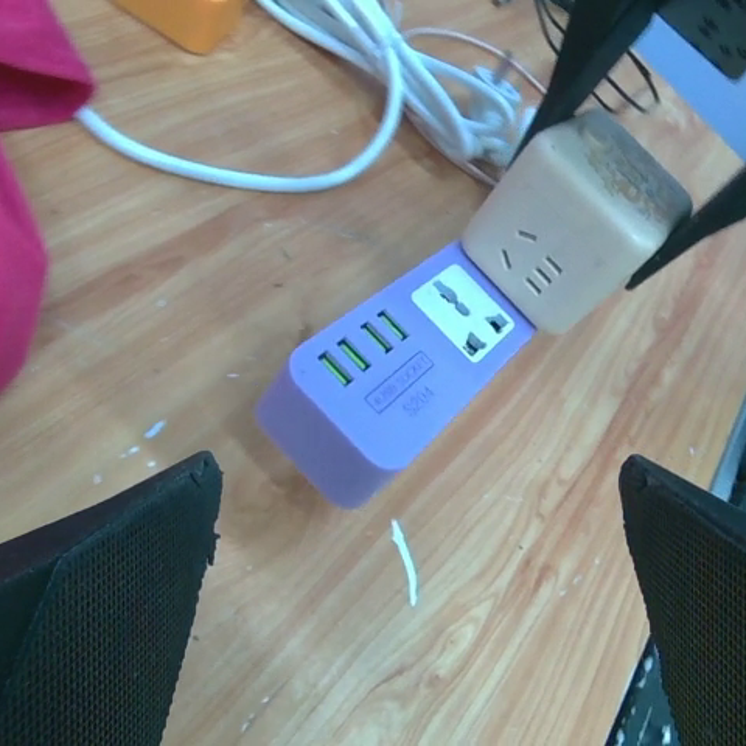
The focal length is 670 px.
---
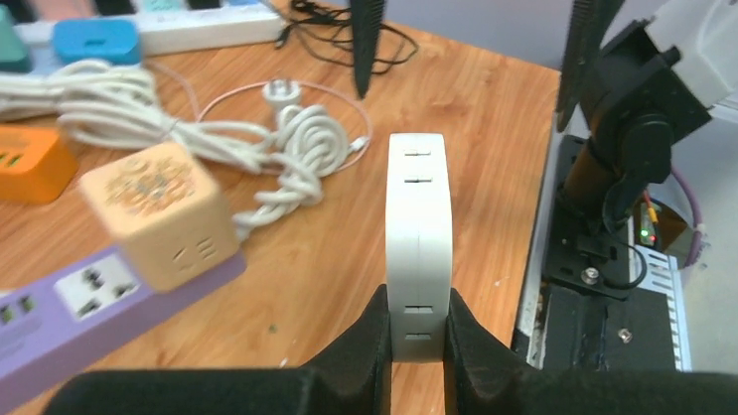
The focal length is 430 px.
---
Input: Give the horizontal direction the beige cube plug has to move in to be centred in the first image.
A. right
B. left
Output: B
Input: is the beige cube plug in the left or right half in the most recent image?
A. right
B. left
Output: B
